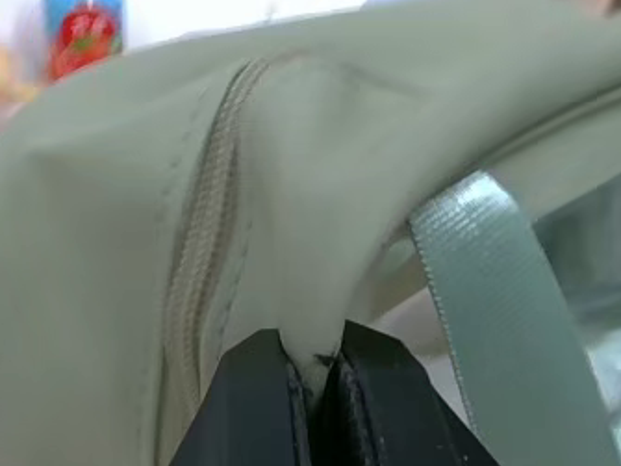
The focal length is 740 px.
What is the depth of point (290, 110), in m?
0.104
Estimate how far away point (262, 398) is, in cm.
7.5
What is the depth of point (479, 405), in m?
0.102
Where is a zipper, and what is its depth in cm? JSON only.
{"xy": [206, 236], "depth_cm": 10.4}
